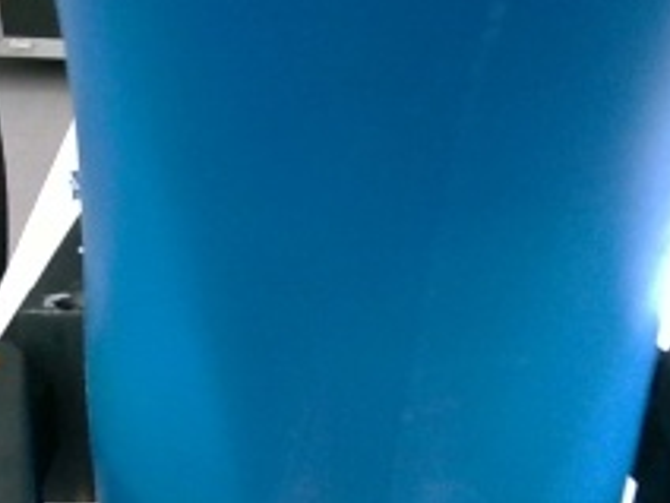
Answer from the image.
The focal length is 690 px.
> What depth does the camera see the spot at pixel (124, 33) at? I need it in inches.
1.8
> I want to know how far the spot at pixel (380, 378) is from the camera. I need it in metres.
0.056
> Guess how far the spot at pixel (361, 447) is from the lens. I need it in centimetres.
5.9
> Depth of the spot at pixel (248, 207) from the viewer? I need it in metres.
0.050
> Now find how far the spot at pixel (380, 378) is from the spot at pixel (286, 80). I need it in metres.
0.025
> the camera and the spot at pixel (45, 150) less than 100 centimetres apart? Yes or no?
No
